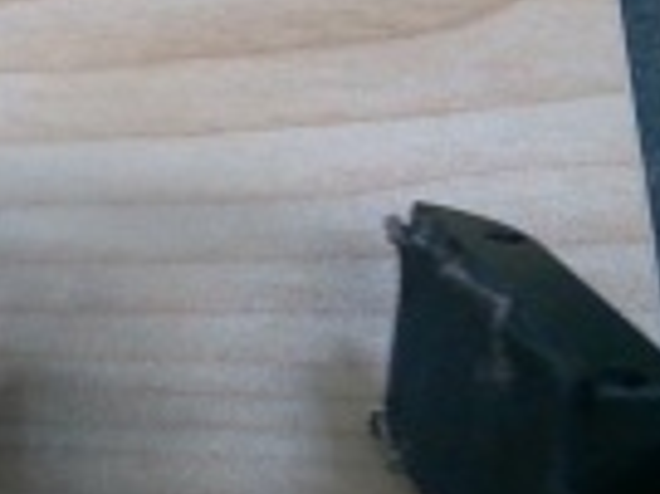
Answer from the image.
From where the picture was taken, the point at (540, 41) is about 14.2 cm away.
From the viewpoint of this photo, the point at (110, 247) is 11.7 cm away.
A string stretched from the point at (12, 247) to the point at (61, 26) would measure 3.2 cm.
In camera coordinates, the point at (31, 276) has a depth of 11.3 cm.
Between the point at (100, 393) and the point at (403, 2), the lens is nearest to the point at (100, 393).
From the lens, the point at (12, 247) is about 11.4 cm away.
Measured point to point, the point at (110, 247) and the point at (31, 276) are 0.9 cm apart.
